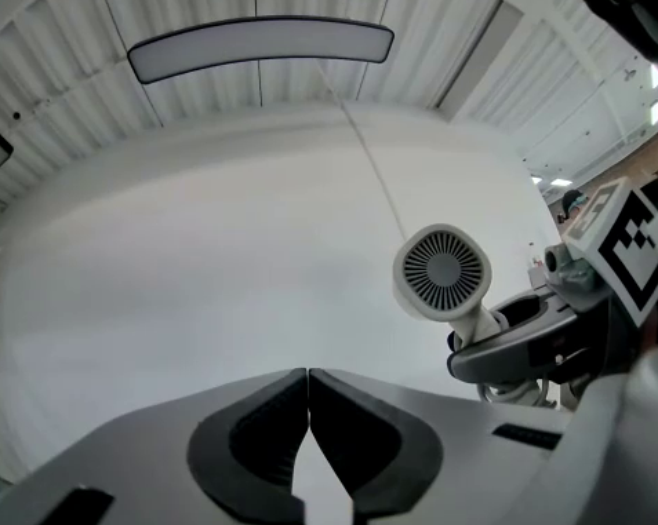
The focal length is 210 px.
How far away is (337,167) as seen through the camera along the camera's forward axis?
1033 millimetres

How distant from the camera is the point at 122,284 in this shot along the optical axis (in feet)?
2.228

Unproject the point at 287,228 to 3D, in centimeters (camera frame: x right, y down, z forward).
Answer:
(-17.9, -15.1, 88.4)

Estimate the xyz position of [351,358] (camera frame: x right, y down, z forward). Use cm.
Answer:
(8.9, 37.3, 76.0)

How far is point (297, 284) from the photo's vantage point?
81.6cm

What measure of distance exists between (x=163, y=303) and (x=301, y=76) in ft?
4.765

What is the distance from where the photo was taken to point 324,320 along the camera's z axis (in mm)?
790

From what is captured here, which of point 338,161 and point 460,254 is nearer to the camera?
point 460,254

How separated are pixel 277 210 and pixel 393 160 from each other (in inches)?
28.70

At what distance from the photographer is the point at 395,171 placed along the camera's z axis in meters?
1.089

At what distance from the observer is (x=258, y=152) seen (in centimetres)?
99.3

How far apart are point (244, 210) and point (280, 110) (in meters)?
0.765

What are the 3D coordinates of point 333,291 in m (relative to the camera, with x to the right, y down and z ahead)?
(0.017, 0.117, 0.831)

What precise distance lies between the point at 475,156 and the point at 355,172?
103.7 cm

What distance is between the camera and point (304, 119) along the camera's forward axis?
1.123m

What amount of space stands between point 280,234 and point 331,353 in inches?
20.84

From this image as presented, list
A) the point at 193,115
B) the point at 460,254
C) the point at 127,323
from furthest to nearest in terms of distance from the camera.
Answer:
the point at 193,115, the point at 127,323, the point at 460,254

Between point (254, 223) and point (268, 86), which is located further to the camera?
point (268, 86)

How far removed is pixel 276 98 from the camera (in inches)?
44.16

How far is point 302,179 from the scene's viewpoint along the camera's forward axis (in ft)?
3.200

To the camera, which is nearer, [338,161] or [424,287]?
[424,287]

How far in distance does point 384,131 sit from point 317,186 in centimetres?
65.5

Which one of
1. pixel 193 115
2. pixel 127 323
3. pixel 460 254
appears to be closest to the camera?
pixel 460 254
